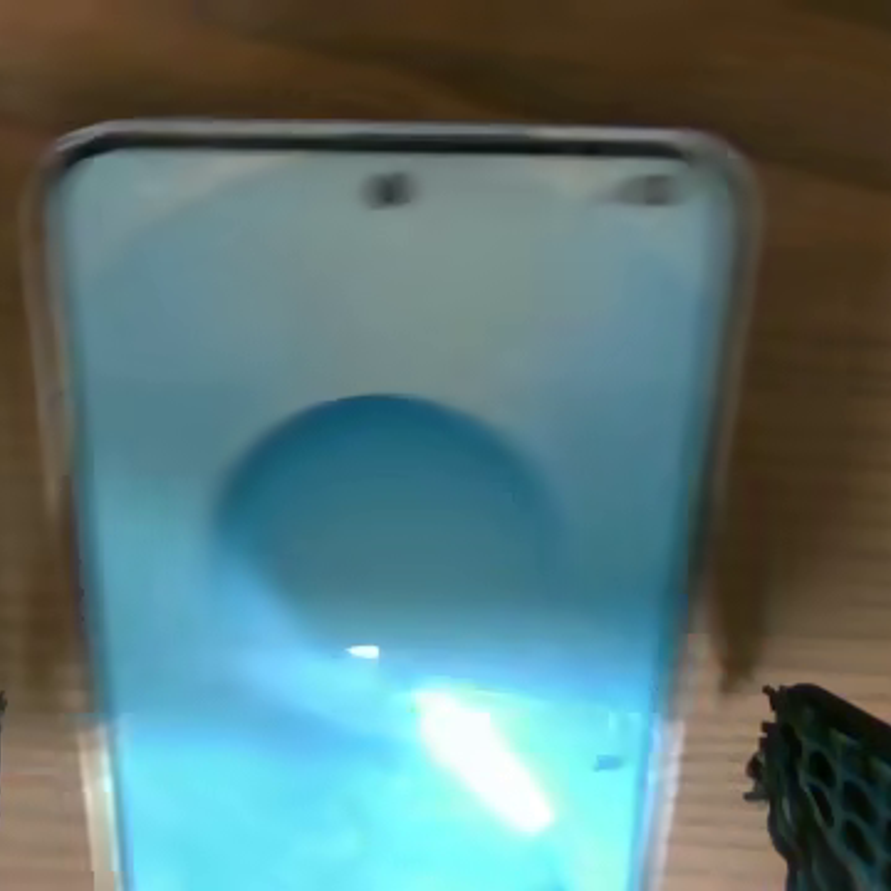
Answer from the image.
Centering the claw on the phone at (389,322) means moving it 2 mm to the right and 48 mm up.
